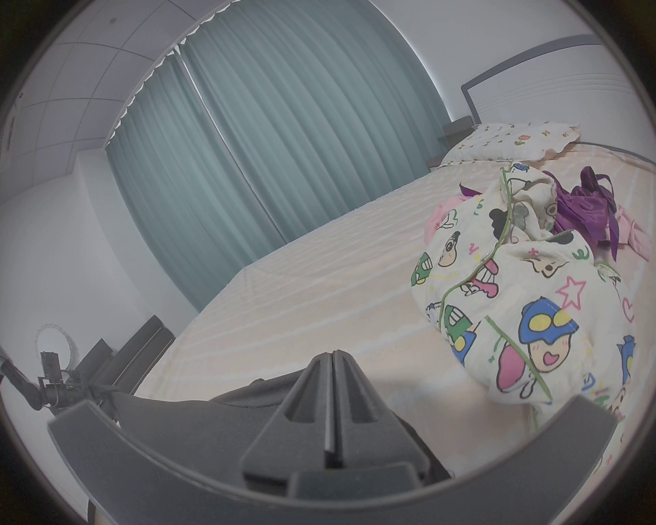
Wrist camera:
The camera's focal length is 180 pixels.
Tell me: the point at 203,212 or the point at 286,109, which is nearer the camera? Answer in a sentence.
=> Of the point at 203,212 and the point at 286,109, the lower depth value goes to the point at 286,109.
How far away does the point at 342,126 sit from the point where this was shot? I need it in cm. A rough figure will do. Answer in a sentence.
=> The point at 342,126 lies at roughly 111 cm from the camera.
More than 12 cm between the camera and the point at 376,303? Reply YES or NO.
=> YES.
